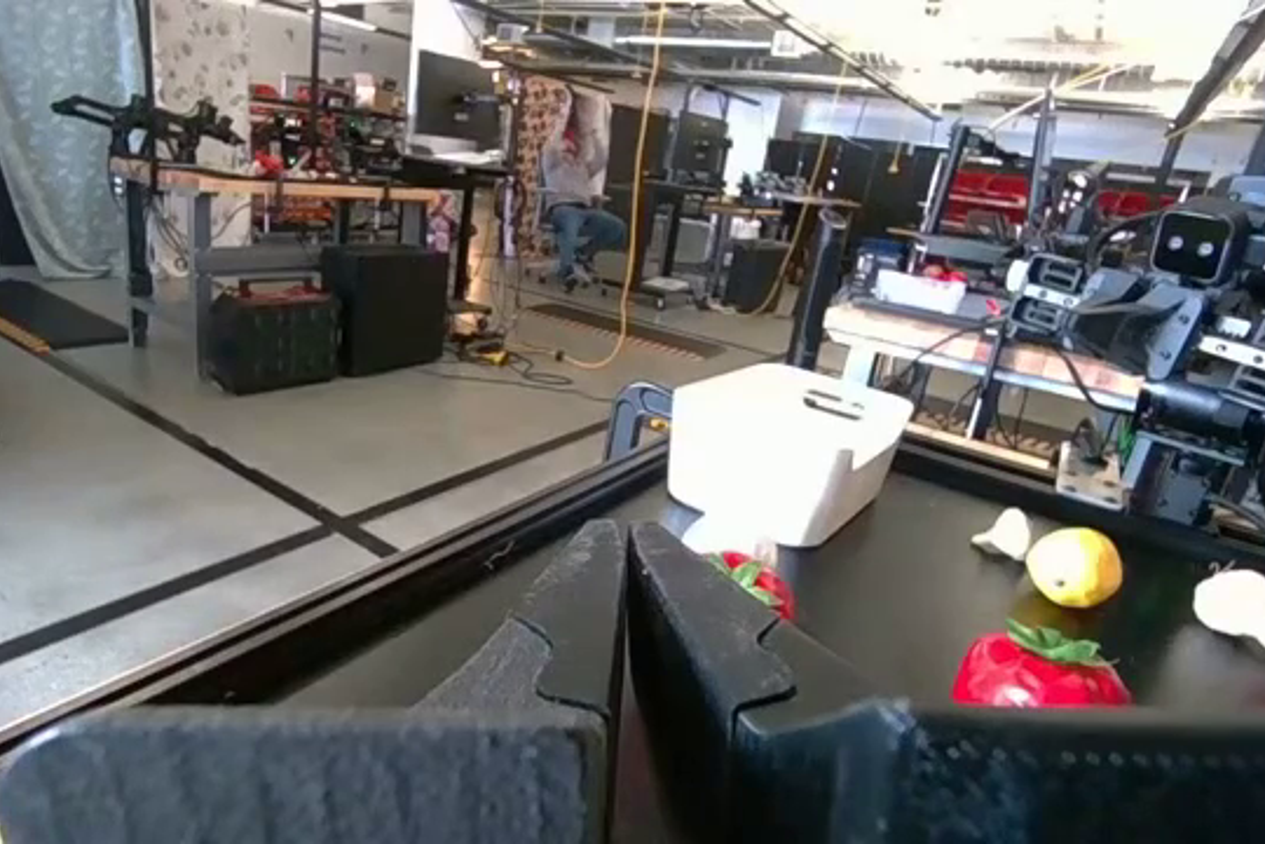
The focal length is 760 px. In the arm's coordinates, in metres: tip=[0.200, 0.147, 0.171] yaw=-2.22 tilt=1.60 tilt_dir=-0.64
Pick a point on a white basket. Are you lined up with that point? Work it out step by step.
White basket: pixel (785, 434)
Going straight down, the gripper lands: below the image
Gap right in the image: about 0.153 m
Gap up in the image: about 0.400 m
Image right, in the arm's axes = (cos(yaw), sin(yaw)) = (cos(-2.22), sin(-2.22)) = (-0.605, -0.797)
Image up, in the arm's axes = (-sin(yaw), cos(yaw)) = (0.797, -0.605)
Move = gap right * image right + gap up * image up = 0.153 * (-0.605, -0.797) + 0.400 * (0.797, -0.605) = (0.226, -0.364) m
New position = tip + move = (0.200, 0.147) + (0.226, -0.364) = (0.426, -0.217) m
Length of the move = sqrt(0.226^2 + (-0.364)^2) = 0.428 m
Lined up (within 0.02 m)? 0.428 >= 0.02, so no
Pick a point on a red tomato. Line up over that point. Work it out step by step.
Red tomato: pixel (1027, 666)
Going straight down, the gripper lands: below the image
Gap right in the image: about 0.205 m
Gap up in the image: about 0.181 m
Image right, in the arm's axes = (cos(yaw), sin(yaw)) = (cos(-2.22), sin(-2.22)) = (-0.605, -0.797)
Image up, in the arm's axes = (-sin(yaw), cos(yaw)) = (0.797, -0.605)
Move = gap right * image right + gap up * image up = 0.205 * (-0.605, -0.797) + 0.181 * (0.797, -0.605) = (0.020, -0.273) m
New position = tip + move = (0.200, 0.147) + (0.020, -0.273) = (0.220, -0.126) m
Length of the move = sqrt(0.020^2 + (-0.273)^2) = 0.274 m
Lined up before moving (within 0.02 m)? 0.274 >= 0.02, so no
